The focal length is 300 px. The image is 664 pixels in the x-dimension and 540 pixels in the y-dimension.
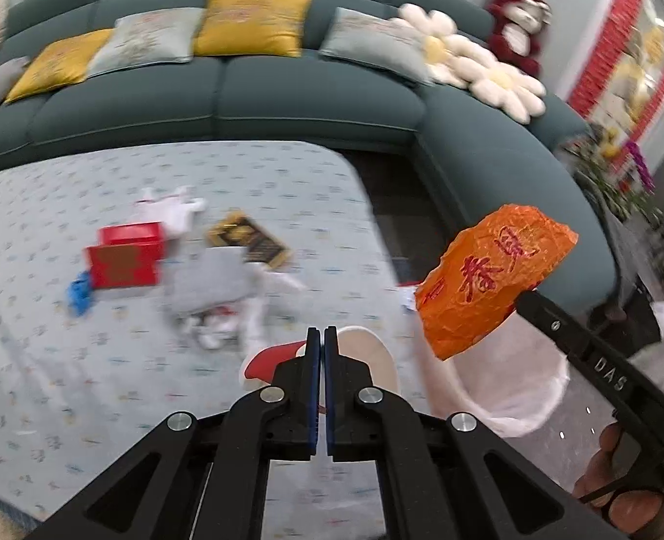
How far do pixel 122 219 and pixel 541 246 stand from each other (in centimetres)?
47.0

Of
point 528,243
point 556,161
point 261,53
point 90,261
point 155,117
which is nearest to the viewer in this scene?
point 528,243

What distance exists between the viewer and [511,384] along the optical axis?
1.357 ft

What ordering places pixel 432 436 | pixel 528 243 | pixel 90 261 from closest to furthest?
pixel 432 436
pixel 528 243
pixel 90 261

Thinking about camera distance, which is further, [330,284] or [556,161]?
[556,161]

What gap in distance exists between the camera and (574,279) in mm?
581

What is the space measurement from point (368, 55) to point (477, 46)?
738mm

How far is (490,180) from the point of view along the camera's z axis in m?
0.701

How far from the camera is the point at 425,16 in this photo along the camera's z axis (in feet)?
3.402

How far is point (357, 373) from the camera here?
0.094 meters

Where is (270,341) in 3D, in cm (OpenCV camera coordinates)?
(-6.3, 7.3, 29.9)

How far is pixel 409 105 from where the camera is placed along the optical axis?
0.900m

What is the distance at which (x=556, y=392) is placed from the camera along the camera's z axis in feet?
0.967

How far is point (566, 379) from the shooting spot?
310mm

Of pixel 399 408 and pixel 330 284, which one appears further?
pixel 330 284

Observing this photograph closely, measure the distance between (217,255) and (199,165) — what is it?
21.2cm

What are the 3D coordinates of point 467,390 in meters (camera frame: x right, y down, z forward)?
(0.253, 0.226, 0.488)

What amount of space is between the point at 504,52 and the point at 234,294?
1895 millimetres

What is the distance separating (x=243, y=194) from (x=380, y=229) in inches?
28.30

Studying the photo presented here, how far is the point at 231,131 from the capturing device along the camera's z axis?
0.801m

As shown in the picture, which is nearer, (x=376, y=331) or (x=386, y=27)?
(x=376, y=331)

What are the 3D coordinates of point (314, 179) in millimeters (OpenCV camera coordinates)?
(-27, -141, 457)

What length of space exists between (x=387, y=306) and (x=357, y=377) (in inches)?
10.50
